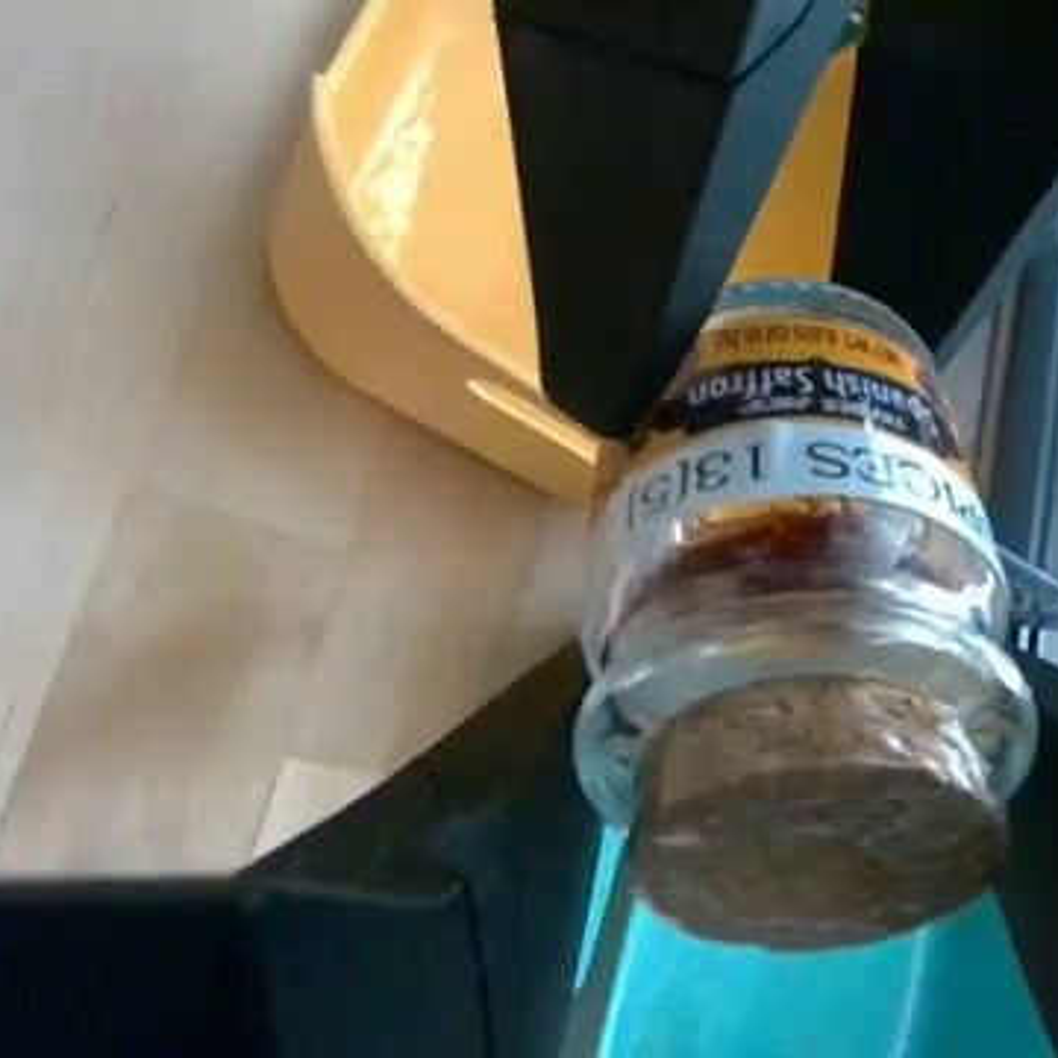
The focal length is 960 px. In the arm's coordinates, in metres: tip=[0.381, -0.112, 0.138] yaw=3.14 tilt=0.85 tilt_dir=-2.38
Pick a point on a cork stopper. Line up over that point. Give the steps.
Cork stopper: pixel (809, 809)
Going straight down, the gripper lands at: (313, 698)
Offset right in the picture: about -0.021 m (as if seen from straight overhead; perspective puts the point's pixel right of the landing spot)
Offset up in the picture: about -0.010 m
Picture right, in the arm's axes = (cos(yaw), sin(yaw)) = (cos(3.14), sin(3.14)) = (-1.000, 0.002)
Picture up, in the arm's axes = (-sin(yaw), cos(yaw)) = (-0.002, -1.000)
Move = offset right * picture right + offset up * picture up = -0.021 * (-1.000, 0.002) + (-0.010) * (-0.002, -1.000) = (0.021, 0.010) m
New position = tip + move = (0.381, -0.112) + (0.021, 0.010) = (0.402, -0.102) m
Length of the move = sqrt(0.021^2 + 0.010^2) = 0.023 m
Lined up before the move (within 0.02 m)? 0.023 >= 0.02, so no
